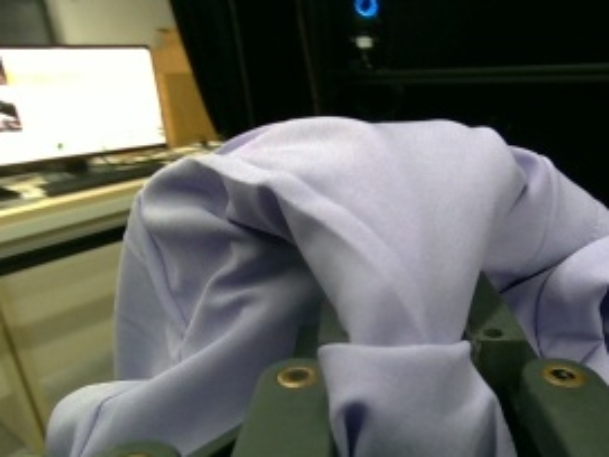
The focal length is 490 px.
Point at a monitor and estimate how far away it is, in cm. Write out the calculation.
Position in the image: (54, 106)
Edges: (44, 47), (55, 165)
Apparent size = √((55 − 44)² + (165 − 47)²) = 119 px
Real size ≈ 36.5 cm
Distance = focal length × real size ÷ apparent size = 490 × 36.5 ÷ 119 = 150.3 cm
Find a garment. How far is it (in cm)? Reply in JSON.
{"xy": [361, 211], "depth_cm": 9.1}
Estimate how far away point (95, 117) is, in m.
1.664
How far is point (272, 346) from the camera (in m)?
0.104
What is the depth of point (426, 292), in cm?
8.6
